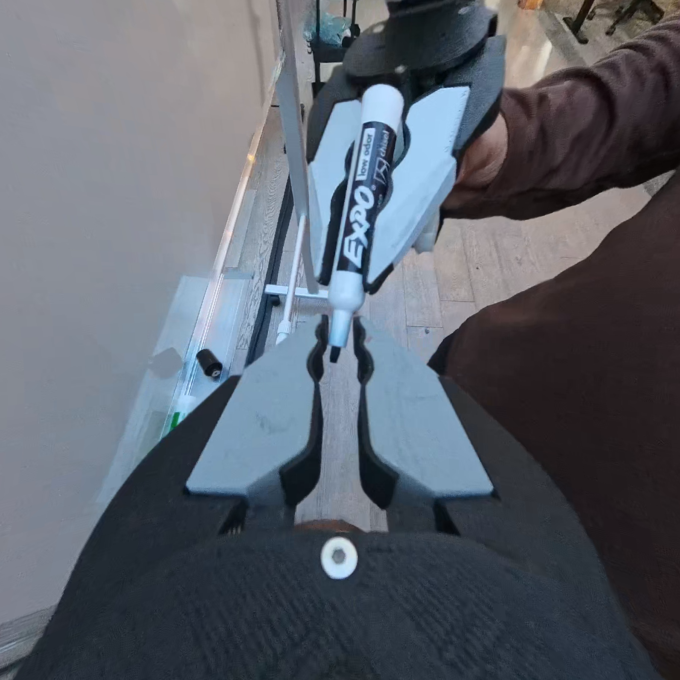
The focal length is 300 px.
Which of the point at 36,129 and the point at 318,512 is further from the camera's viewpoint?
the point at 318,512

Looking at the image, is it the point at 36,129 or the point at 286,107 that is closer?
the point at 36,129

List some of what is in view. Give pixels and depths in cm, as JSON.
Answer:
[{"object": "marker", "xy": [358, 204], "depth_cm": 13.0}, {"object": "whiteboard", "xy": [117, 181], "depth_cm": 20.8}, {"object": "black cap", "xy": [209, 365], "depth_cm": 29.0}]

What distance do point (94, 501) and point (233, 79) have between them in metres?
0.479

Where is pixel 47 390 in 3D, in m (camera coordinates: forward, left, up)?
(0.160, 0.154, -0.027)

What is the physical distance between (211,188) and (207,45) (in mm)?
138

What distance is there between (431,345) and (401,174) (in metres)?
1.263

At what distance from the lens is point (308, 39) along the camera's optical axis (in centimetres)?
179.6

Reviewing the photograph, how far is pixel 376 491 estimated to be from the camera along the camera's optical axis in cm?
7.4

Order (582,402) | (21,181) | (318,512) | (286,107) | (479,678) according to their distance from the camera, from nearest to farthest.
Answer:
(479,678)
(21,181)
(582,402)
(286,107)
(318,512)

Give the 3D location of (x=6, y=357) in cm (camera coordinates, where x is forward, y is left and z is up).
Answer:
(14.1, 15.3, -0.9)

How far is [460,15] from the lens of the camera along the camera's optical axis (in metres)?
0.151

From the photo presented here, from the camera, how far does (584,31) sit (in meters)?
2.918

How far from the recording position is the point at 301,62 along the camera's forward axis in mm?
2606

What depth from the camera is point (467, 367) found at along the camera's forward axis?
38.4 centimetres

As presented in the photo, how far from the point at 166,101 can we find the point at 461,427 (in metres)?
0.337

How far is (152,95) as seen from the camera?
24.0cm

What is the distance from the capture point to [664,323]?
0.176m
